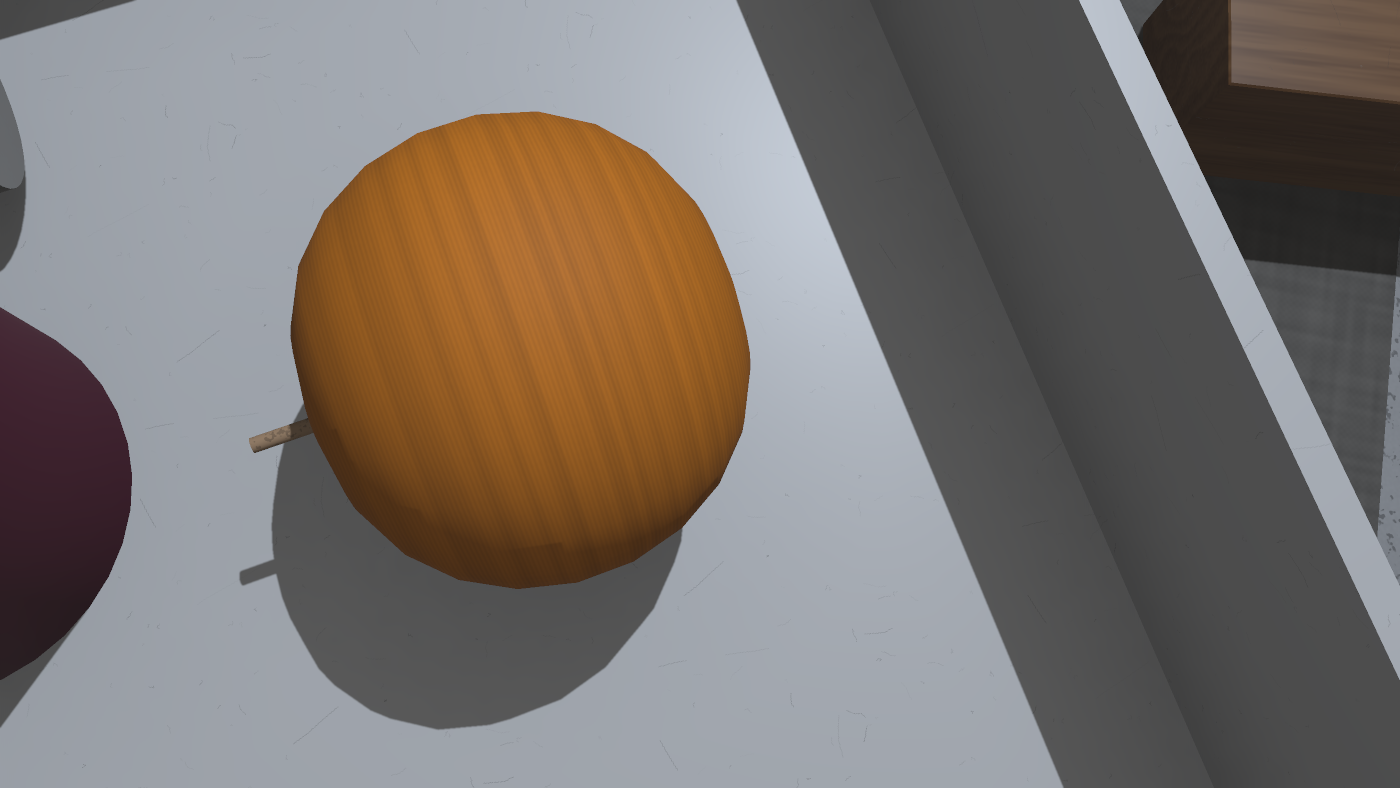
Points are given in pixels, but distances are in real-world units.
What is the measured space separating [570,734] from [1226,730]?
0.115 meters

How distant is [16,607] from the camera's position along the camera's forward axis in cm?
20.0

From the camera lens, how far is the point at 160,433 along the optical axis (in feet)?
0.765

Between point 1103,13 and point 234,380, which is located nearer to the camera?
point 1103,13

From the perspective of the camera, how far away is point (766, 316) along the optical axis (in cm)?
24.6

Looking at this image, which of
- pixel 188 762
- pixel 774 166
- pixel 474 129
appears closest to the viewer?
pixel 474 129

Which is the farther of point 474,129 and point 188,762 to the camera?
point 188,762

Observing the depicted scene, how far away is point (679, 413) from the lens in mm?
177

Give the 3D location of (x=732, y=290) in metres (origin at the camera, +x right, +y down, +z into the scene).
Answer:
(0.005, -0.016, 0.191)

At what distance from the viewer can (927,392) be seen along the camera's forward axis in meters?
0.245

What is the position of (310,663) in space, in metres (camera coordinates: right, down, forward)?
(-0.070, 0.048, 0.226)

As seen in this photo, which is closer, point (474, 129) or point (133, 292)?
point (474, 129)

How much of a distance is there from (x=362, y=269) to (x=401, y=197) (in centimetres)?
1.1

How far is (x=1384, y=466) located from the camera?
0.823 ft

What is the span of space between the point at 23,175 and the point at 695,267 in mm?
140

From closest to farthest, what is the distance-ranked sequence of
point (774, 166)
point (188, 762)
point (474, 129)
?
1. point (474, 129)
2. point (188, 762)
3. point (774, 166)

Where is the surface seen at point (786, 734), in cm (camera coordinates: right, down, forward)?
(1.6, 6.2, 22.9)

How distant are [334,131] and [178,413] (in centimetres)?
6.2

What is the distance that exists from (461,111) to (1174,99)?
0.140 meters

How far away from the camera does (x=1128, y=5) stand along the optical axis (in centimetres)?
26.9

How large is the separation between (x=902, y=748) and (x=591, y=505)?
0.090 meters

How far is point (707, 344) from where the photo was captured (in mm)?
179

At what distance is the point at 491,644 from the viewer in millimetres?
229
